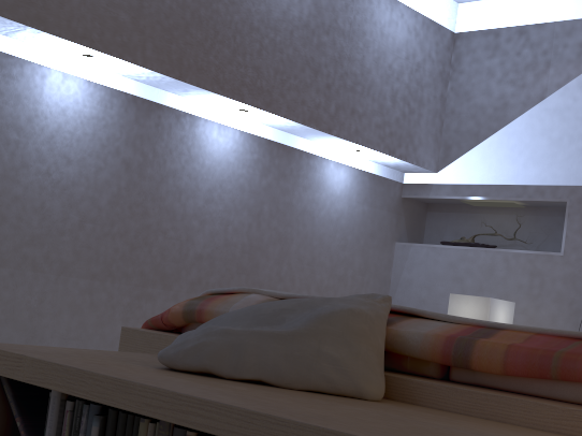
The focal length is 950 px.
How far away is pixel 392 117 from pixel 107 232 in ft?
6.28

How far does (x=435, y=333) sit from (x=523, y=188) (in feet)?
10.9

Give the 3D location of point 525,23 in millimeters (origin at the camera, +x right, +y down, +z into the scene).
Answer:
(1288, -1075, 5476)

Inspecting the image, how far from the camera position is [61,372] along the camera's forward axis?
1.81 meters

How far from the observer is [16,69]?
145 inches

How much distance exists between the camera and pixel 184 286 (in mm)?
4433

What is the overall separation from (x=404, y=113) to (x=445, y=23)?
0.67 m

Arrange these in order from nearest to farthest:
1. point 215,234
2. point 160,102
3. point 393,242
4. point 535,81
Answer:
point 160,102 → point 215,234 → point 535,81 → point 393,242

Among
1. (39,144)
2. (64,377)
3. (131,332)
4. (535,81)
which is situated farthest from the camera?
(535,81)

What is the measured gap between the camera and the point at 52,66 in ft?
12.5

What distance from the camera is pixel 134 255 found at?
4.19m

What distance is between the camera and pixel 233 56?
431 cm

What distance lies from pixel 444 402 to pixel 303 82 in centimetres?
290

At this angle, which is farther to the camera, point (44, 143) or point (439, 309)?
point (439, 309)

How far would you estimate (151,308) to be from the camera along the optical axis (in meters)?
4.28

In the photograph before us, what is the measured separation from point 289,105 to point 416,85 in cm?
111

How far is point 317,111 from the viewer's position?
479 centimetres

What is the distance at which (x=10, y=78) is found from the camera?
12.0 feet

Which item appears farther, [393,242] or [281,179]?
[393,242]

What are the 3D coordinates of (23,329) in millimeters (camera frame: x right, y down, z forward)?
(-1079, 447, 3744)

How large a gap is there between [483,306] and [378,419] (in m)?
3.21

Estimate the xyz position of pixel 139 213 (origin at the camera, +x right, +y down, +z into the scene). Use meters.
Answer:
(-0.68, -0.02, 4.20)

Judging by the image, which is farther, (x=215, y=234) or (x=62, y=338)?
(x=215, y=234)
